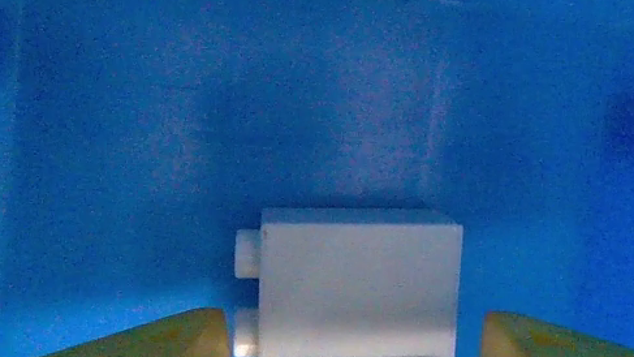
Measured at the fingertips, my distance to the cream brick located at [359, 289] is 0.9 cm.
